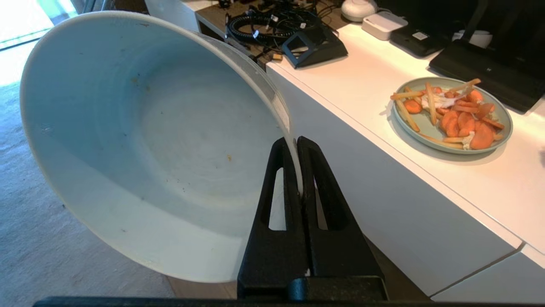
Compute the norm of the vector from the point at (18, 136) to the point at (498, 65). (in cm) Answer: about 163.5 cm
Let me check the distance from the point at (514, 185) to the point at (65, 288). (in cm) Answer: about 105.0 cm
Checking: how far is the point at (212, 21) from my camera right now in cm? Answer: about 81.1 cm
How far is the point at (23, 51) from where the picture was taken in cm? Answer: about 158.4 cm
